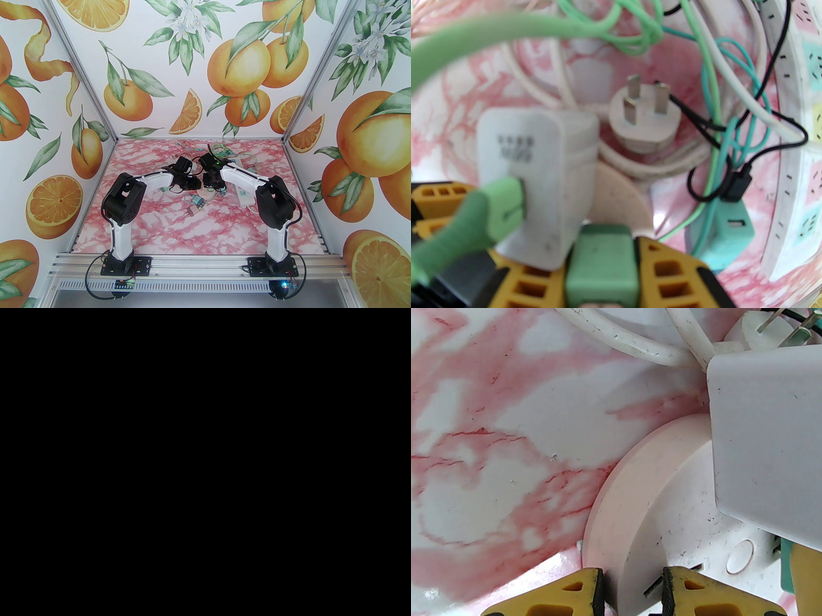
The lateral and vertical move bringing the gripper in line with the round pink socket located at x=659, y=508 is 14 millimeters to the right and 19 millimeters up.
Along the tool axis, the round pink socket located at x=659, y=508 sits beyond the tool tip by 7 millimeters.
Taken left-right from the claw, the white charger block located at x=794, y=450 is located 43 millimeters to the right.
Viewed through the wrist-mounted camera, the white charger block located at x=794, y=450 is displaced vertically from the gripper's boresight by 45 millimeters up.
